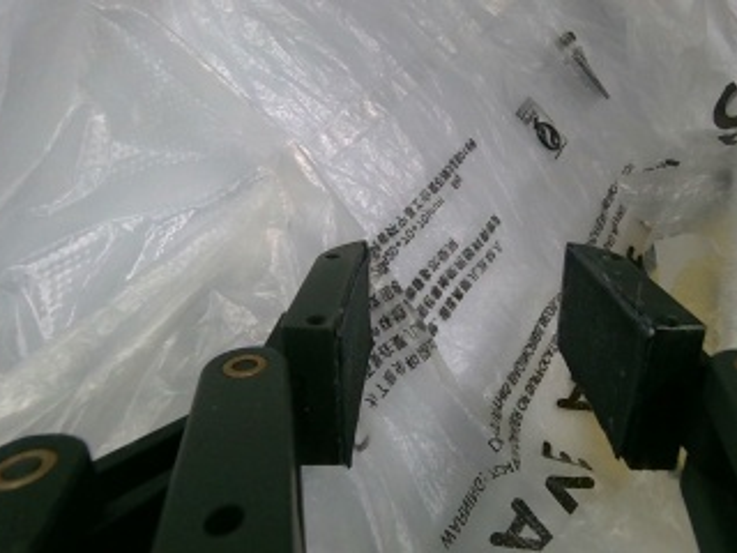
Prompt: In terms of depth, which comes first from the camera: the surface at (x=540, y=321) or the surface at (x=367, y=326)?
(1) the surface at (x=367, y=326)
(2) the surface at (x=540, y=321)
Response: (1) the surface at (x=367, y=326)

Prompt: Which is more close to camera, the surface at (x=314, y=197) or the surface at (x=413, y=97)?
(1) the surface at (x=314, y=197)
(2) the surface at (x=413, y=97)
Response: (1) the surface at (x=314, y=197)

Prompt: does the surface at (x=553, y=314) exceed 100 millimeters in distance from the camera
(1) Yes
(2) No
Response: (1) Yes

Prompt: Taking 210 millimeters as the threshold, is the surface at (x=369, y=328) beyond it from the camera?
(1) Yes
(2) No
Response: (2) No

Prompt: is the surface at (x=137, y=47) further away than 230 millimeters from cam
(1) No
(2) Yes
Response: (1) No

